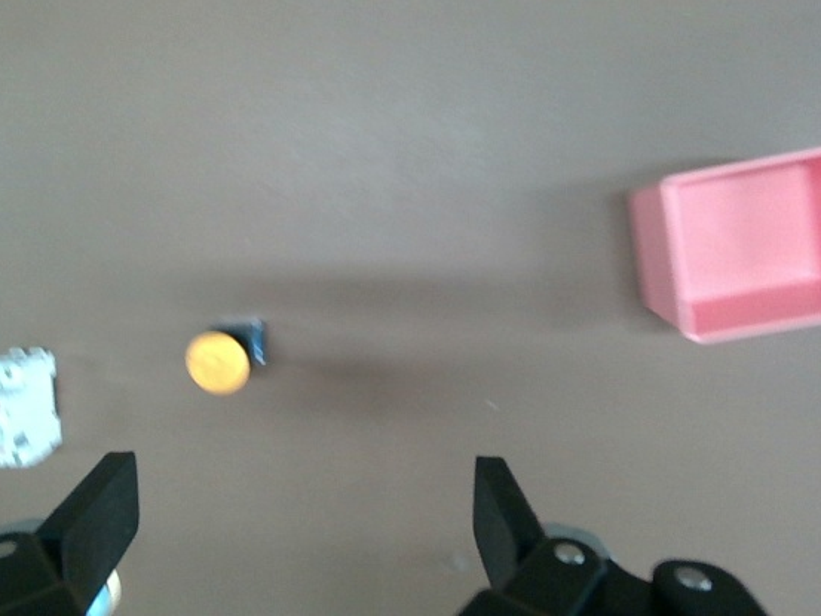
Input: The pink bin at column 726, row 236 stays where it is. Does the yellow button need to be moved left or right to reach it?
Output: Right.
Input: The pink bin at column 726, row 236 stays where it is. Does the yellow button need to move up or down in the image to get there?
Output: Up.
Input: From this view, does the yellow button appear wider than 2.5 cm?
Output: Yes.
